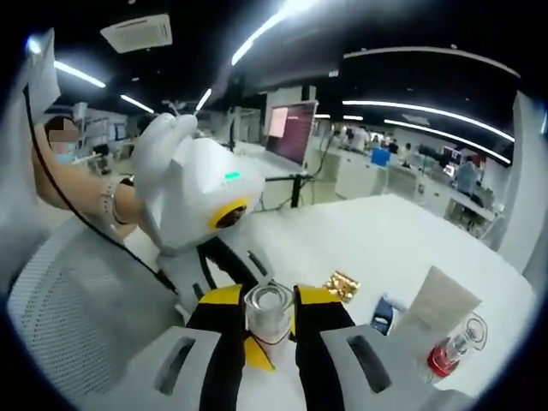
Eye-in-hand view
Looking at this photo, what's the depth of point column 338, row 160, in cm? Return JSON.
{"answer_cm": 305.8}
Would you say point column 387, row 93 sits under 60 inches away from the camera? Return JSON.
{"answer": false}
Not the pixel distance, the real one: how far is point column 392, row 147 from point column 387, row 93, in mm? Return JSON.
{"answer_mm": 1514}
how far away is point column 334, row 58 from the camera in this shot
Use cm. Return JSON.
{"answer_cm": 32.8}
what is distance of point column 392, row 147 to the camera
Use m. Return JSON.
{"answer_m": 4.014}
